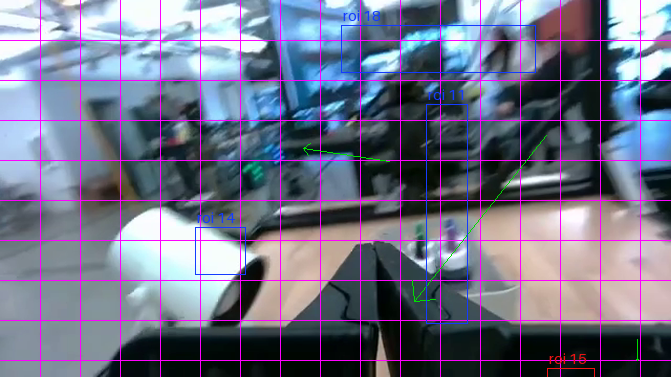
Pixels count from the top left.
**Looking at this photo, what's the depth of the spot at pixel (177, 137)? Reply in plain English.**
The spot at pixel (177, 137) sits about 4.33 m away.

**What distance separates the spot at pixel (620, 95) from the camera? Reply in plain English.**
It's roughly 0.63 m from the lens.

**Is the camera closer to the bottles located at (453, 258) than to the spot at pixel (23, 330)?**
yes

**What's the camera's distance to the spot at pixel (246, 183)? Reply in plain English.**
Roughly 4.58 m.

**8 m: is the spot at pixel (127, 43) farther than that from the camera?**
no

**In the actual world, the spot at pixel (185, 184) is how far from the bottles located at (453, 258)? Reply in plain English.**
Estimated: 4.66 m.

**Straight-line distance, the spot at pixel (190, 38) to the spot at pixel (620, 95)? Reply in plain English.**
Around 4.79 m, point to point.

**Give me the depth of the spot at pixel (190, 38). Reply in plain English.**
Looks like 4.34 m.

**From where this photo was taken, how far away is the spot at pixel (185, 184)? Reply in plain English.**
Approximately 4.48 m.

